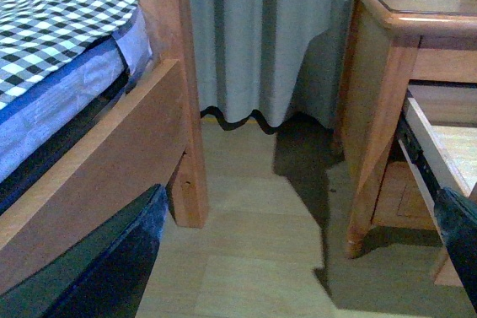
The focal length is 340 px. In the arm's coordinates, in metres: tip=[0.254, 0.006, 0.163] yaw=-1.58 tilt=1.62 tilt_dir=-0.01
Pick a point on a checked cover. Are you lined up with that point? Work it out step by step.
Checked cover: at (47, 29)
Spot straight below the gripper: below the picture
Gap right in the picture ~ -0.219 m
Gap up in the picture ~ 0.244 m
Picture right, in the arm's axes = (cos(yaw), sin(yaw)) = (cos(-1.58), sin(-1.58)) = (-0.009, -1.000)
Picture up, in the arm's axes = (-sin(yaw), cos(yaw)) = (1.000, -0.009)
Move = gap right * picture right + gap up * picture up = -0.219 * (-0.009, -1.000) + 0.244 * (1.000, -0.009) = (0.246, 0.217) m
Target = tip + move = (0.254, 0.006) + (0.246, 0.217) = (0.500, 0.223) m
Length of the move = sqrt(0.246**2 + 0.217**2) = 0.328 m
Lined up (within 0.02 m)? 0.328 >= 0.02, so no
